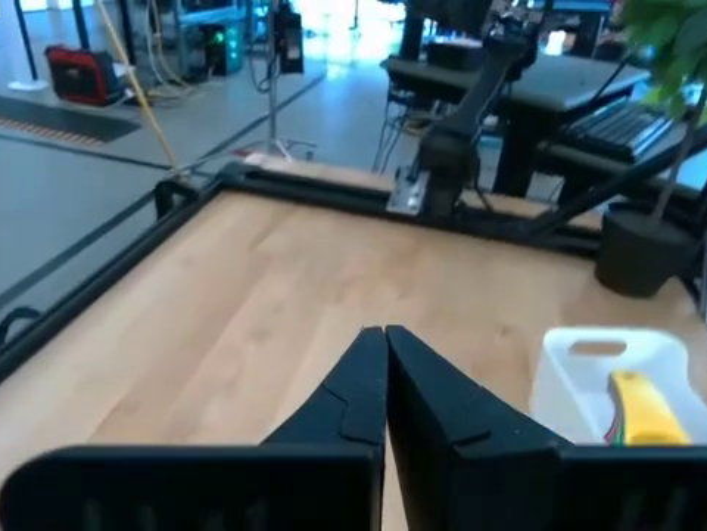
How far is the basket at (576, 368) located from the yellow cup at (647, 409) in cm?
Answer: 6 centimeters
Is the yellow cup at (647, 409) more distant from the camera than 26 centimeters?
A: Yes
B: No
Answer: A
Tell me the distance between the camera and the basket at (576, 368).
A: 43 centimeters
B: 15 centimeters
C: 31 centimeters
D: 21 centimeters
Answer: A
